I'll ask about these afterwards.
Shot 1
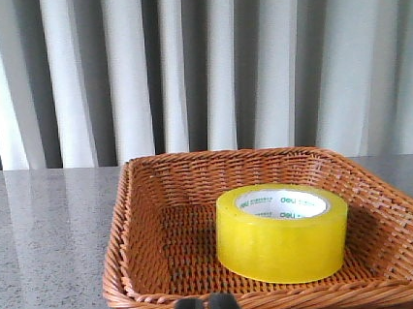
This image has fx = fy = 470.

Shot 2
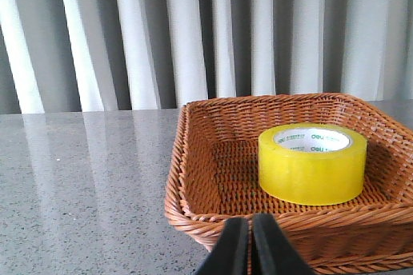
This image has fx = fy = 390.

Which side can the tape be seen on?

Right.

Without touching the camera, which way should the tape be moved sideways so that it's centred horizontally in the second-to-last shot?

Left.

